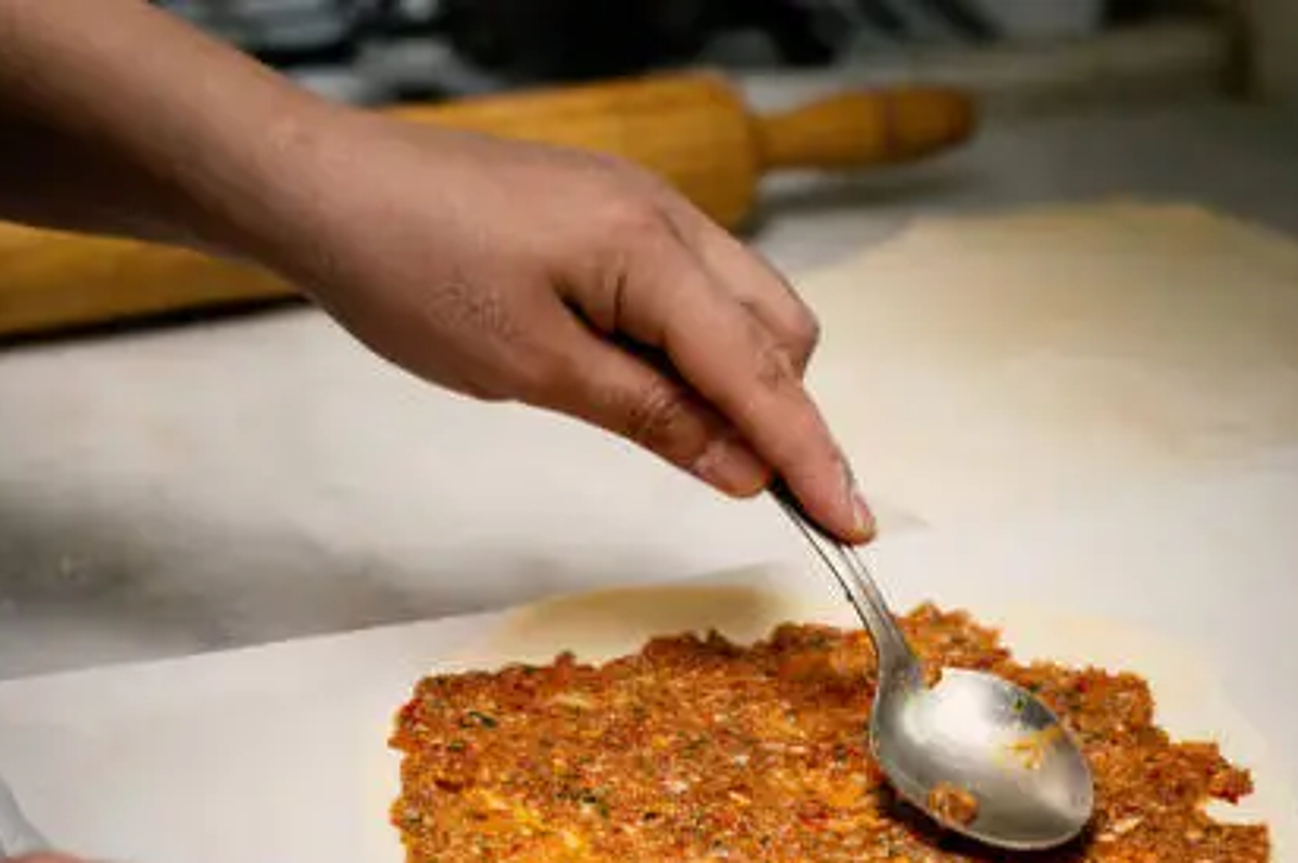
The estimated width of the metal spoon is 4.3 cm.
Taking depth into account, the metal spoon at (959, 729) and the minced meat mixture at (786, 839) are 5.9 cm apart.
